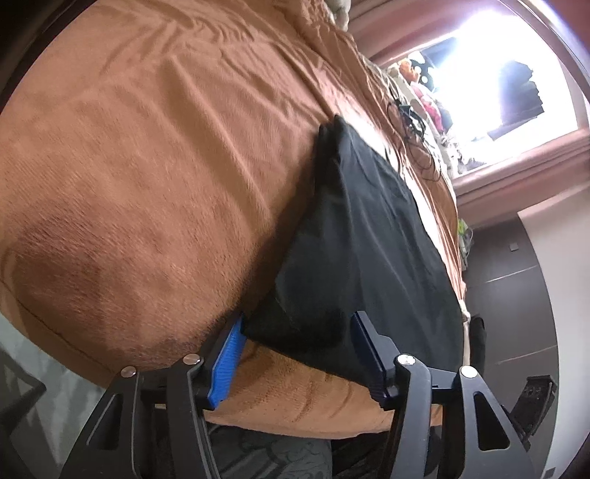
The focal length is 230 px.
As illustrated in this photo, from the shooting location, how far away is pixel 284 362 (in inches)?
5.05

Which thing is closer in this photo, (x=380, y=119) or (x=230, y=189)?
(x=230, y=189)

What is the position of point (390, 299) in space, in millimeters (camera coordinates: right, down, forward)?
(85, 39, 189)

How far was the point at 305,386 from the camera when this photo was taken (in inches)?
5.21

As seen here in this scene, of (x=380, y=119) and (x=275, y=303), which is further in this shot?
(x=380, y=119)

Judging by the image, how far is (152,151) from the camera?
0.105 meters

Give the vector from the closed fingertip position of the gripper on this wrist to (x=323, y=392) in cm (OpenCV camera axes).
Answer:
(2.0, 6.3, 1.0)

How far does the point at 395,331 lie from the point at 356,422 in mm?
94

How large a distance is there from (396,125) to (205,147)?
2.659ft

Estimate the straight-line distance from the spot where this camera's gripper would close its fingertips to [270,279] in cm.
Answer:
2.8

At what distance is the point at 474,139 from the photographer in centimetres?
149.9

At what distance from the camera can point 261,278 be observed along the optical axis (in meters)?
0.139

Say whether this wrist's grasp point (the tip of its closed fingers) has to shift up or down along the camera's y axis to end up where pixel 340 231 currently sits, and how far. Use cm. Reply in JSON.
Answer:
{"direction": "up", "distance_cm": 5.2}

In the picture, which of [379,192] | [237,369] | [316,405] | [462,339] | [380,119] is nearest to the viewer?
[237,369]

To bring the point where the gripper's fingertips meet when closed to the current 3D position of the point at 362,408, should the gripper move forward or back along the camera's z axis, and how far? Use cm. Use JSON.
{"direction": "forward", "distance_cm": 3.2}

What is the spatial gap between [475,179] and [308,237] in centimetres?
200.7

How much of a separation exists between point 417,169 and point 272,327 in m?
0.894

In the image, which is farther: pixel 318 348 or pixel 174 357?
pixel 318 348

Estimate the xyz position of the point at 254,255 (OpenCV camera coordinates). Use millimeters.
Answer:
(-26, 0, 139)

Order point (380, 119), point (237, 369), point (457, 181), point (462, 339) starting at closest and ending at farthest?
point (237, 369), point (462, 339), point (380, 119), point (457, 181)

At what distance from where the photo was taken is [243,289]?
12.6 centimetres

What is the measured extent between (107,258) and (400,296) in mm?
232

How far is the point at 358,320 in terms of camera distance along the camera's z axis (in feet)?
0.365

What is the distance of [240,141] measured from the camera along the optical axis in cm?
16.1

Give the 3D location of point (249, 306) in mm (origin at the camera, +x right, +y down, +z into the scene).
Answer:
(-27, 29, 127)

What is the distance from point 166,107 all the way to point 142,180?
6.9 centimetres

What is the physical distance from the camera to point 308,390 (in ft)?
0.438
